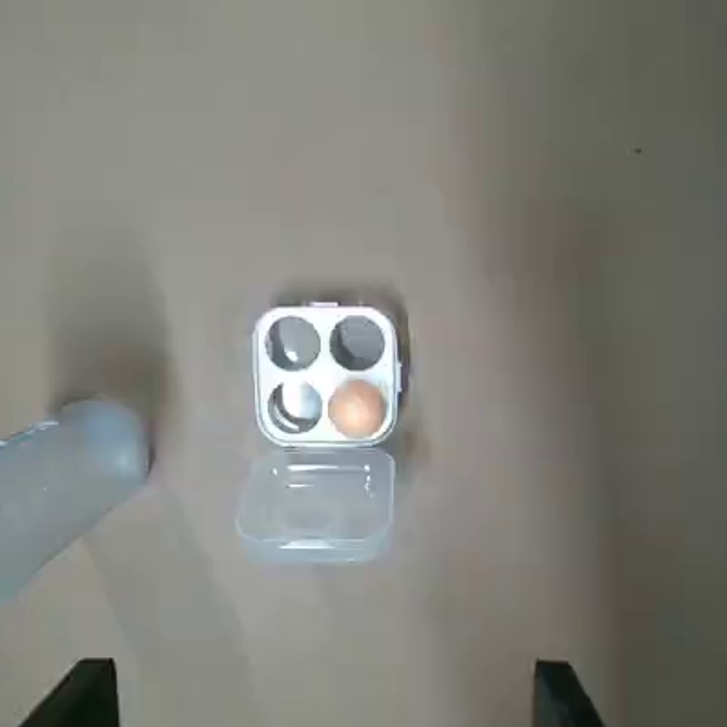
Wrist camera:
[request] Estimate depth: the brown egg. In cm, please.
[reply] 50.6
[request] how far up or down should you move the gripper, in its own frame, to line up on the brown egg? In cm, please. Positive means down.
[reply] -3.3
